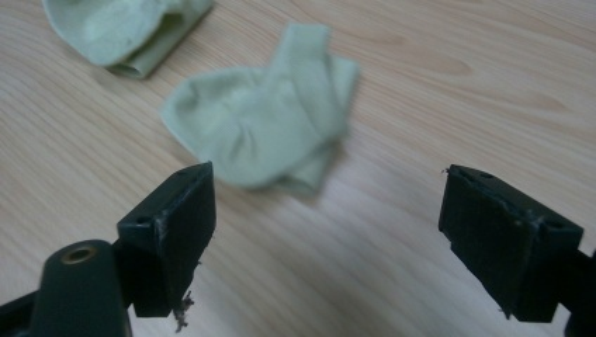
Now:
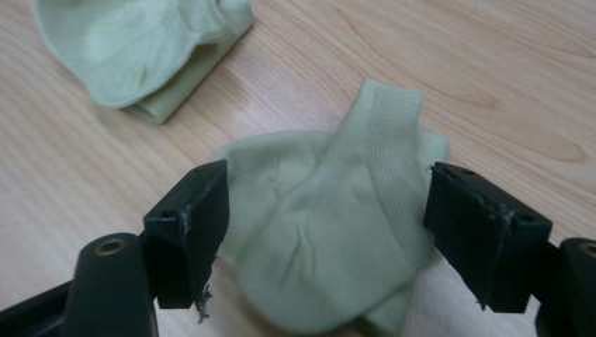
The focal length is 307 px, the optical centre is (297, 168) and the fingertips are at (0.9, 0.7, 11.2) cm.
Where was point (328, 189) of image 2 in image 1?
[264, 99]
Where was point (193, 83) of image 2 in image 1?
[167, 48]
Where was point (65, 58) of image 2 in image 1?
[69, 39]
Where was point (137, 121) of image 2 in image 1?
[125, 79]
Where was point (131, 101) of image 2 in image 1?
[119, 59]
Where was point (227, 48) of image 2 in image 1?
[192, 22]
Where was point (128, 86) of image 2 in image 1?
[117, 51]
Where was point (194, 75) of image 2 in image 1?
[167, 42]
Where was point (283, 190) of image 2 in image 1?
[234, 108]
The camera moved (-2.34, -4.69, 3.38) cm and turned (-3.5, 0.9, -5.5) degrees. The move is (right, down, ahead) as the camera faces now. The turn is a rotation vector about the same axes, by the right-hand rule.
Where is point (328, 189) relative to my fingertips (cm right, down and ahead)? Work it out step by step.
In image 1: (264, 99)
Lens distortion: small
Without the rotation = (264, 99) rotated by (3.5, -0.9, 5.5) degrees = (266, 76)
Parallax in y = 76 − 189 = -113 px
Pixels from centre = 76 − 168 = -92 px
Depth = (focal length × move down − pixels from centre × move ahead) / parallax = (307 × (-4.69) − (-92) × 3.38) / (-113) = (-1439.83 − (-310.96)) / (-113) = -1128.87 / (-113) = 10.0 cm
Right of the camera = (x − centre x) × depth / focal length = (328 − 297) × 10.0 / 307 = 1.0 cm
Down from the camera = (y − centre y) × depth / focal length = (189 − 168) × 10.0 / 307 = 0.7 cm
From the fingertips = (right, down, depth) − fingertips = (1.0, 0.7, 10.0) − (0.9, 0.7, 11.2) = (0.1, 0.0, -1.2) cm
Is that point where the fingertips would close? yes
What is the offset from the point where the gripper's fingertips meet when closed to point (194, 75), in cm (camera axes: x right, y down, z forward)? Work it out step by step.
In image 1: (167, 42)
Lens distortion: small
Without the rotation = (167, 42) rotated by (3.5, -0.9, 5.5) degrees = (171, 6)
Parallax in y = 6 − 75 = -69 px
Pixels from centre = 6 − 168 = -162 px
Depth = (focal length × move down − pixels from centre × move ahead) / parallax = (307 × (-4.69) − (-162) × 3.38) / (-69) = (-1439.83 − (-547.56)) / (-69) = -892.27 / (-69) = 12.9 cm
Right of the camera = (x − centre x) × depth / focal length = (194 − 297) × 12.9 / 307 = -4.3 cm
Down from the camera = (y − centre y) × depth / focal length = (75 − 168) × 12.9 / 307 = -3.9 cm
From the fingertips = (right, down, depth) − fingertips = (-4.3, -3.9, 12.9) − (0.9, 0.7, 11.2) = (-5.2, -4.6, 1.7) cm
Is that point where the fingertips would close? no
